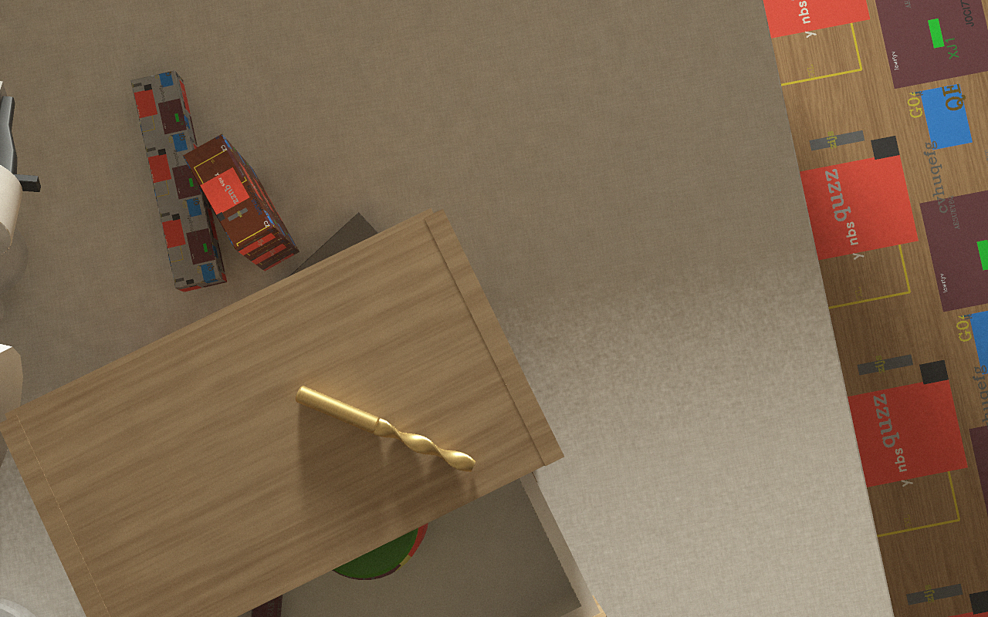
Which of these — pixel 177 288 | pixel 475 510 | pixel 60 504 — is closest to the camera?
pixel 60 504

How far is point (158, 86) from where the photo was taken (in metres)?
1.534

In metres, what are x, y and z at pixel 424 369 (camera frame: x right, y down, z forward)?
(-0.039, 0.034, 0.888)

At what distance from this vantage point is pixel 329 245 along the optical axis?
1.539 m

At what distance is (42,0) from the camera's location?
1.584m

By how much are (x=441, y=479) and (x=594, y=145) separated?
2.451ft

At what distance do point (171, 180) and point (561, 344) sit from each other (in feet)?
1.339

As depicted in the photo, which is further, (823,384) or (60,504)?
(823,384)

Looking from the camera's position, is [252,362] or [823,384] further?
[823,384]

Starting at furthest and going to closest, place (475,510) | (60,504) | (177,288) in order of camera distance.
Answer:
(177,288) → (475,510) → (60,504)

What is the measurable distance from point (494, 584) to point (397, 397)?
0.592 ft

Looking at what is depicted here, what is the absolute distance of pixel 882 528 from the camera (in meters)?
2.378

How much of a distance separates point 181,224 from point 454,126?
28.3cm

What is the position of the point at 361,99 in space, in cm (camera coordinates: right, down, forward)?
(-13.1, -20.7, 157.6)

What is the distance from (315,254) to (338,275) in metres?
0.653

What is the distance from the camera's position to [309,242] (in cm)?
156.5

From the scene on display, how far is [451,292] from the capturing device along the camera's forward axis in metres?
0.891

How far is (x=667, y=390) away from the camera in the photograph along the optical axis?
1.553 m

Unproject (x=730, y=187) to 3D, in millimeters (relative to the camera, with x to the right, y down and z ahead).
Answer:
(233, -119, 1570)

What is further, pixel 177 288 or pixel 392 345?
pixel 177 288

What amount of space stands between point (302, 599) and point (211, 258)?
0.586 meters

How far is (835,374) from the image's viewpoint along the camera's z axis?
155.5cm

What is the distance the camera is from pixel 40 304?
155.9 cm
